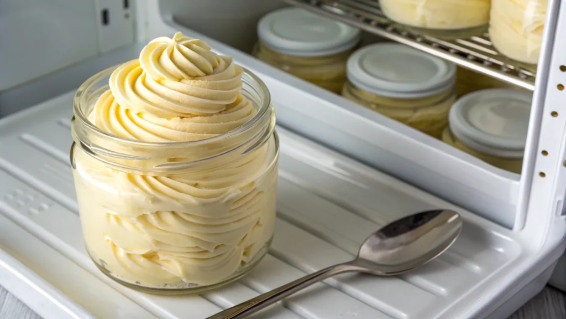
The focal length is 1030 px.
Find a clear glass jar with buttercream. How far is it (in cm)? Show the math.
Position in the image: (174, 173)
Opposite edges: (170, 39), (179, 293)
Apparent size = sqrt((179 - 170)^2 + (293 - 39)^2) = 254 px
True size: about 10.5 cm
Distance from the camera = focal length * true size / apparent size = 1030 * 10.5 / 254 = 42.6 cm
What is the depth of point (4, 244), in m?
0.461
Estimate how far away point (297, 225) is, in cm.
49.0
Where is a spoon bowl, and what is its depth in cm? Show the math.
Position in the image: (409, 242)
Opposite edges: (358, 263), (461, 220)
Apparent size = sqrt((461 - 358)^2 + (263 - 220)^2) = 112 px
True size: about 5.1 cm
Distance from the camera = focal length * true size / apparent size = 1030 * 5.1 / 112 = 46.9 cm
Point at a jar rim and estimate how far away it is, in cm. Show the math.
Position in the image: (115, 138)
Opposite edges: (73, 111), (263, 116)
Apparent size = sqrt((263 - 73)^2 + (116 - 111)^2) = 190 px
True size: about 8.0 cm
Distance from the camera = focal length * true size / apparent size = 1030 * 8.0 / 190 = 43.4 cm
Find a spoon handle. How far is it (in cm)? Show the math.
Position in the image: (282, 292)
Opposite edges: (207, 318), (352, 263)
Apparent size = sqrt((352 - 207)^2 + (318 - 263)^2) = 155 px
True size: about 6.5 cm
Distance from the camera = focal length * true size / apparent size = 1030 * 6.5 / 155 = 43.2 cm
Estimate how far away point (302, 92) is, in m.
0.539
